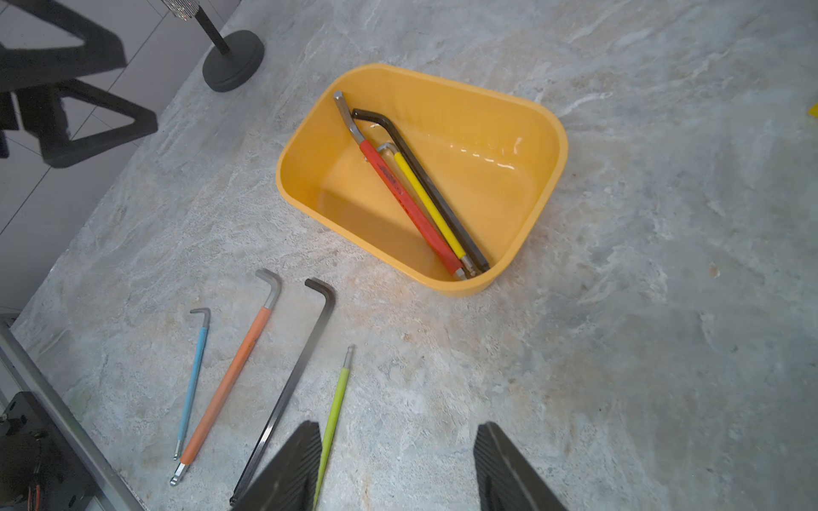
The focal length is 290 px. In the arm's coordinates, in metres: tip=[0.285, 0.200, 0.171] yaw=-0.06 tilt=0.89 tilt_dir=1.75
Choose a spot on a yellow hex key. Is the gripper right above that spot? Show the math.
Yellow hex key: pixel (390, 146)
Spot straight below the gripper: (455, 410)
Offset right in the picture ≈ -0.056 m
Offset up in the picture ≈ 0.263 m
Picture right, in the arm's axes = (cos(yaw), sin(yaw)) = (cos(-0.06), sin(-0.06)) = (0.998, -0.060)
Picture up, in the arm's axes = (-sin(yaw), cos(yaw)) = (0.060, 0.998)
Move = offset right × picture right + offset up × picture up = -0.056 × (0.998, -0.060) + 0.263 × (0.060, 0.998) = (-0.040, 0.266) m
Target = tip + move = (0.285, 0.200) + (-0.040, 0.266) = (0.245, 0.466) m
Length of the move = √((-0.040)² + 0.266²) = 0.269 m
Lined up (within 0.02 m)? 0.269 ≥ 0.02, so no
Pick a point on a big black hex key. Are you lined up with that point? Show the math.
Big black hex key: pixel (313, 284)
Spot straight below the gripper: (455, 410)
Offset right in the picture ≈ -0.142 m
Offset up in the picture ≈ 0.113 m
Picture right, in the arm's axes = (cos(yaw), sin(yaw)) = (cos(-0.06), sin(-0.06)) = (0.998, -0.060)
Picture up, in the arm's axes = (-sin(yaw), cos(yaw)) = (0.060, 0.998)
Move = offset right × picture right + offset up × picture up = -0.142 × (0.998, -0.060) + 0.113 × (0.060, 0.998) = (-0.135, 0.121) m
Target = tip + move = (0.285, 0.200) + (-0.135, 0.121) = (0.150, 0.321) m
Length of the move = √((-0.135)² + 0.121²) = 0.181 m
Lined up (within 0.02 m)? 0.181 ≥ 0.02, so no
